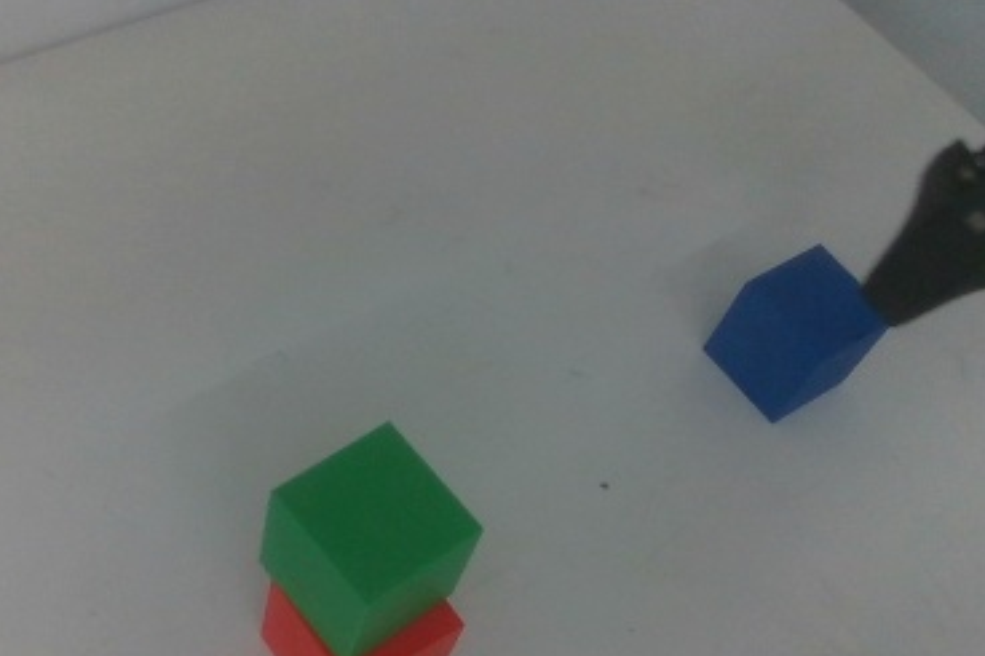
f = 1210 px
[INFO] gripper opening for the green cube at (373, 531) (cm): 6.6
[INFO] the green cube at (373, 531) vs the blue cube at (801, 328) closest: green cube
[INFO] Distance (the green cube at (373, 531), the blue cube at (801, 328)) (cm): 25.5
